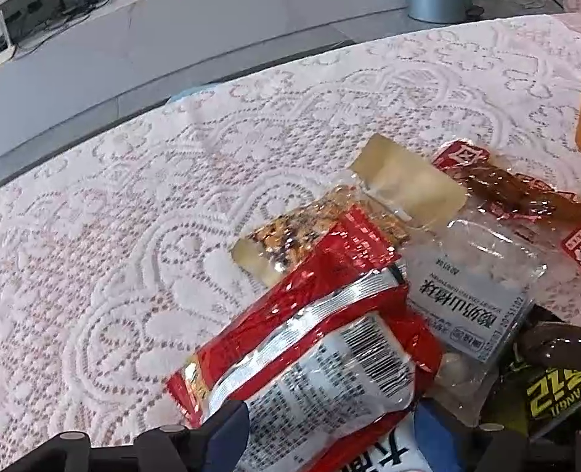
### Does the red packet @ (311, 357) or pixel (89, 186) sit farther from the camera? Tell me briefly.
Depth comparison of the red packet @ (311, 357) and pixel (89, 186): the farther is pixel (89, 186).

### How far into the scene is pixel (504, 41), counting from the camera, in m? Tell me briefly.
The distance between the lens and pixel (504, 41) is 0.416 meters.

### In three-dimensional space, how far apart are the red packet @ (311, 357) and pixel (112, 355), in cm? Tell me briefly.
The real-world distance between the red packet @ (311, 357) and pixel (112, 355) is approximately 13.2 centimeters.

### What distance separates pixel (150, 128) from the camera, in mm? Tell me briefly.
The range from the camera to pixel (150, 128) is 396 millimeters.

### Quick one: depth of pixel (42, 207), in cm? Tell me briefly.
The distance from the camera to pixel (42, 207) is 35.2 centimeters.

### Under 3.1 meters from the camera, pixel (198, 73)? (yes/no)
yes

